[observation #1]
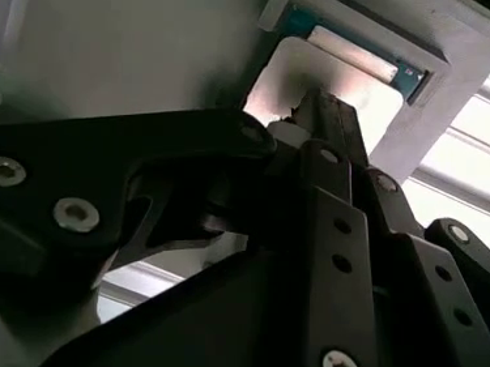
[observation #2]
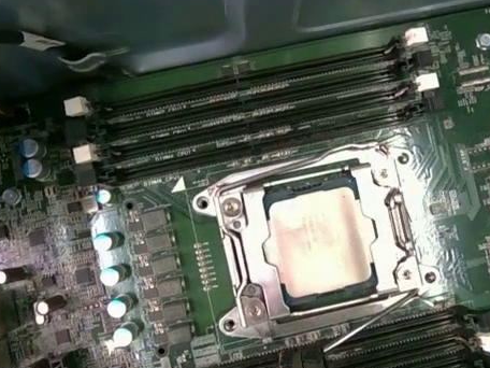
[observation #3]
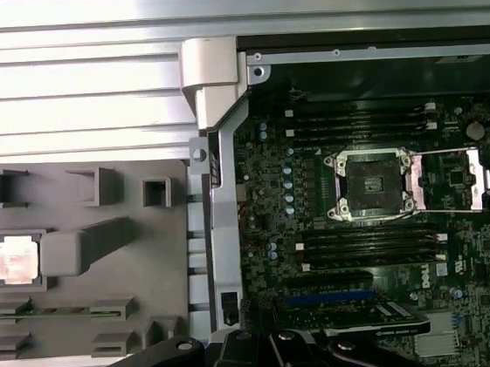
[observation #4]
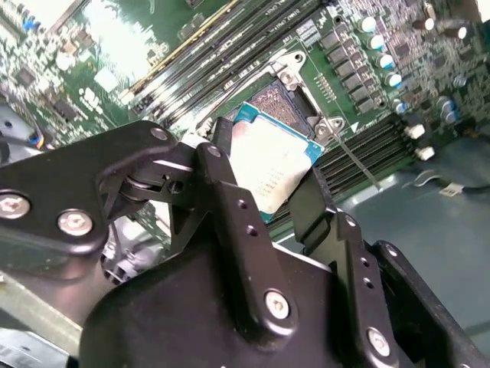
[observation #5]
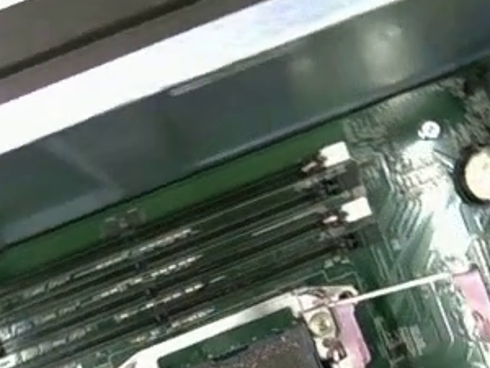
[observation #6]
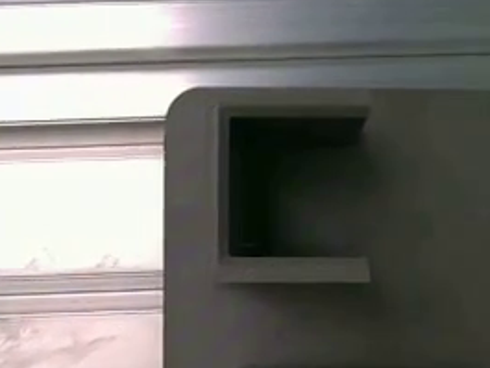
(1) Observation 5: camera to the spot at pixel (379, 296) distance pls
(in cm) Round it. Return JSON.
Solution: {"answer_cm": 24}
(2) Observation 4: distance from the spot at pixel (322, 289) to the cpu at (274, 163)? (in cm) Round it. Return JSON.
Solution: {"answer_cm": 8}
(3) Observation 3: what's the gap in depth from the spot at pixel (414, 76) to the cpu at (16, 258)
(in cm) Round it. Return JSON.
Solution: {"answer_cm": 7}
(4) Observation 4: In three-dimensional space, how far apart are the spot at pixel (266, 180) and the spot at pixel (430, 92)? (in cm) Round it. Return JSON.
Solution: {"answer_cm": 15}
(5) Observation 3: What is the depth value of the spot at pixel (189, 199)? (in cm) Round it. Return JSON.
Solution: {"answer_cm": 38}
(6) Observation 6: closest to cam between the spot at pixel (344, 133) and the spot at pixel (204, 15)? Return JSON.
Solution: {"answer": "spot at pixel (344, 133)"}
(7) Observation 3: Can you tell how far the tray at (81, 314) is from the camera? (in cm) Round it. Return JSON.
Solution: {"answer_cm": 35}
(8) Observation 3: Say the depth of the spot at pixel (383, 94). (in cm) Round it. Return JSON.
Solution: {"answer_cm": 35}
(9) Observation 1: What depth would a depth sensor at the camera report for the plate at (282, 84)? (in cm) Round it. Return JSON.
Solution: {"answer_cm": 16}
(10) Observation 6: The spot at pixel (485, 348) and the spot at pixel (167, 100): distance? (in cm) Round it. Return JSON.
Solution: {"answer_cm": 10}
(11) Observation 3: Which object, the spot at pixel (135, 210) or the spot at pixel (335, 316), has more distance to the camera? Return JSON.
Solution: {"answer": "spot at pixel (135, 210)"}
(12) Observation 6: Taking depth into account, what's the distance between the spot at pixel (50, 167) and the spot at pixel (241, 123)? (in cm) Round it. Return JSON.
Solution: {"answer_cm": 6}
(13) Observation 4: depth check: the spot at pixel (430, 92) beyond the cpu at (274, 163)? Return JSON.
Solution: {"answer": true}
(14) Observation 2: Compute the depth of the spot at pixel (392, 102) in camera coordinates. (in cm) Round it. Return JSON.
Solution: {"answer_cm": 19}
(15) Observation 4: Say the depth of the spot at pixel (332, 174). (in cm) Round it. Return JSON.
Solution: {"answer_cm": 24}
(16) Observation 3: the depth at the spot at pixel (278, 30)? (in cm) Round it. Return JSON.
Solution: {"answer_cm": 39}
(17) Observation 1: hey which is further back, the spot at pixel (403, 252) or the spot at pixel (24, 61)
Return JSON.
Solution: {"answer": "spot at pixel (24, 61)"}
